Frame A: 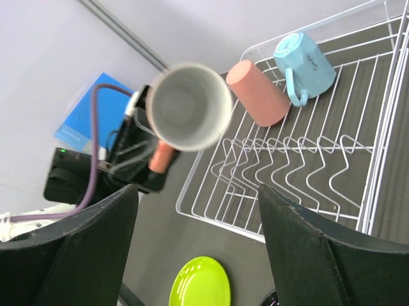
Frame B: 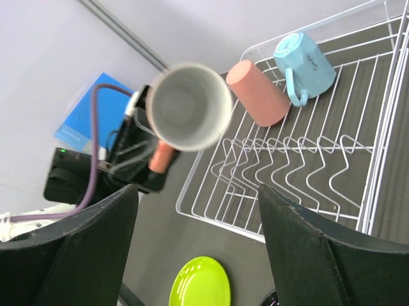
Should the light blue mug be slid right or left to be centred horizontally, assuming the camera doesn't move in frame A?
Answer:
left
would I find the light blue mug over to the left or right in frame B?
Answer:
right
